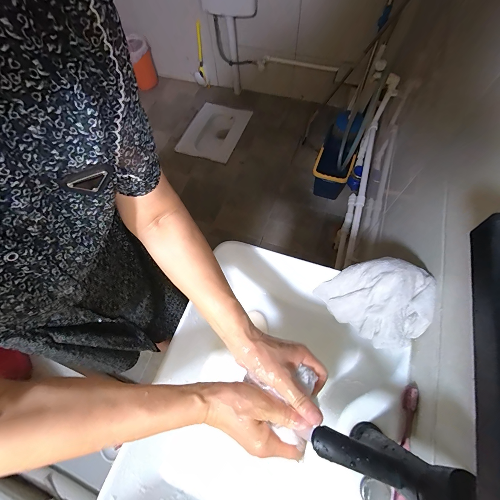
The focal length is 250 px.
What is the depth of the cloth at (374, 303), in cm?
42.4
